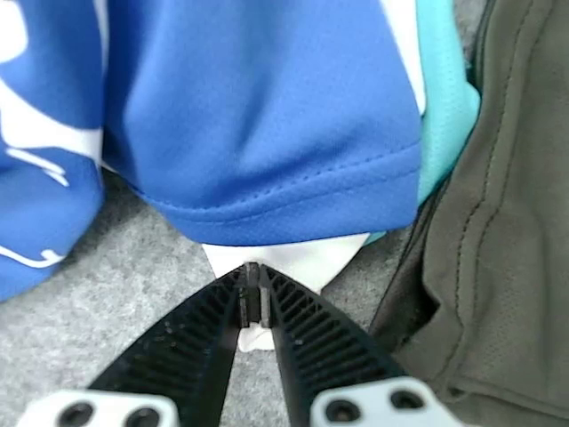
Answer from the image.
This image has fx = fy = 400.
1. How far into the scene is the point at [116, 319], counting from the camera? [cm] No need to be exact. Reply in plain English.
I'd say 13 centimeters.
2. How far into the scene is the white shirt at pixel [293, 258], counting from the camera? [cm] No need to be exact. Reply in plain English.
I'd say 12 centimeters.
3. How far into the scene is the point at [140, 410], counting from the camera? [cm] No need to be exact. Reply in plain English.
I'd say 7 centimeters.
